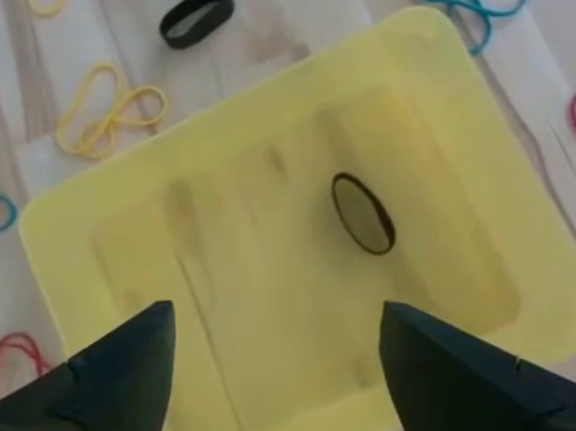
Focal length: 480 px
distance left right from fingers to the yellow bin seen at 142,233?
7.7 centimetres left, approximately.
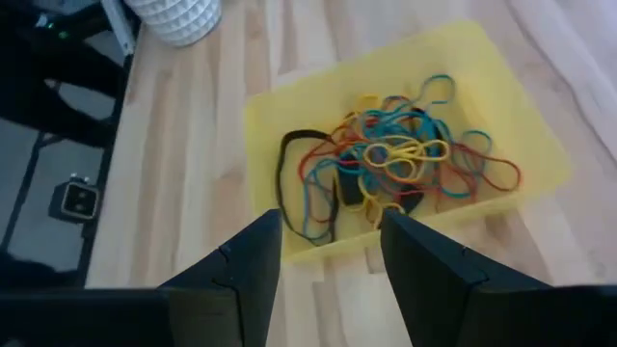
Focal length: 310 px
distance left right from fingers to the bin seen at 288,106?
3.5 centimetres left, approximately.
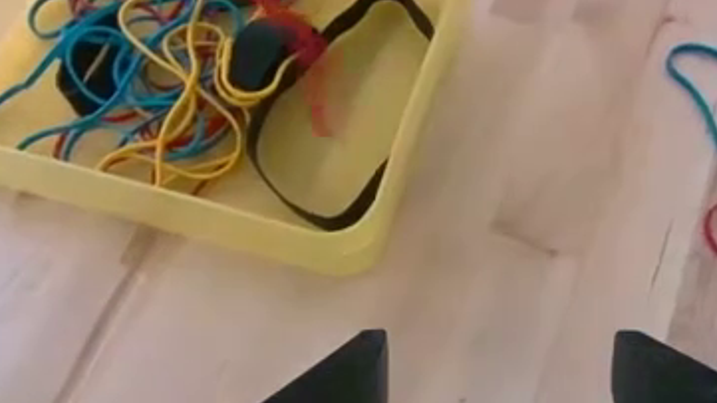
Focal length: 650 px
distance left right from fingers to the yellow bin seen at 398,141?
3.0 centimetres left, approximately.
